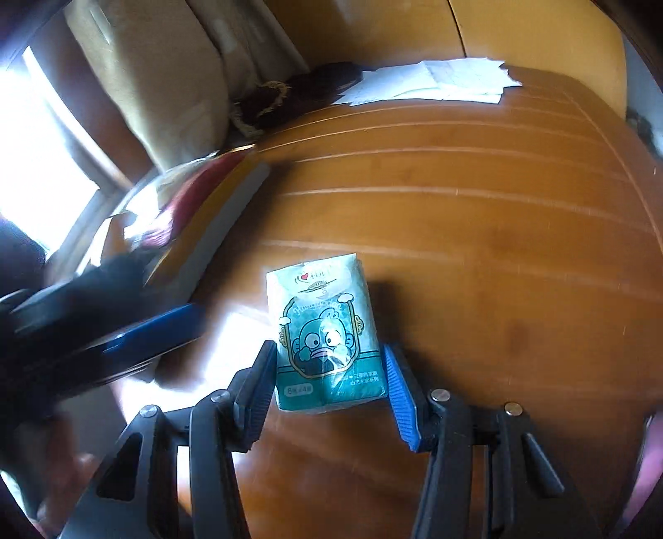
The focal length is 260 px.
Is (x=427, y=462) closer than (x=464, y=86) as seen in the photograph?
Yes

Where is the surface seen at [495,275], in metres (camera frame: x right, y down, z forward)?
(0.094, -0.002, 0.124)

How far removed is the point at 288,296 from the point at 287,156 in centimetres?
26.1

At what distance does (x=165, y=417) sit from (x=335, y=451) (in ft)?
0.275

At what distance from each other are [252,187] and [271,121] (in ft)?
0.827

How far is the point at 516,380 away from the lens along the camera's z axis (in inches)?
3.59

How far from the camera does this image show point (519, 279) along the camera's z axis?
0.115 m

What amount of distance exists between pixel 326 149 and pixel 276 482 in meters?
0.321

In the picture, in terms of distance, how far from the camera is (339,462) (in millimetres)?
104

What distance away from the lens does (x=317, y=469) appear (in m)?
0.106

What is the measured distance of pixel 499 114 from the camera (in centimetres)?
20.2

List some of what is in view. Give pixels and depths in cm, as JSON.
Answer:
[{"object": "tissue pack", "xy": [327, 332], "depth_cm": 11.3}]

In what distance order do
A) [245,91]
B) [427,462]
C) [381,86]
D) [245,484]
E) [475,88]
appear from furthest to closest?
[245,91], [381,86], [475,88], [245,484], [427,462]

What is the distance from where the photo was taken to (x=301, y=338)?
0.374ft

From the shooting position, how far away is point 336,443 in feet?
0.365

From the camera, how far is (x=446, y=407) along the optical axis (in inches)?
2.67

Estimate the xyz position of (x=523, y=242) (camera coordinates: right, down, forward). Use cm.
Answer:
(12.1, -2.3, 12.5)

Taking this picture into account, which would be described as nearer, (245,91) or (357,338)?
(357,338)
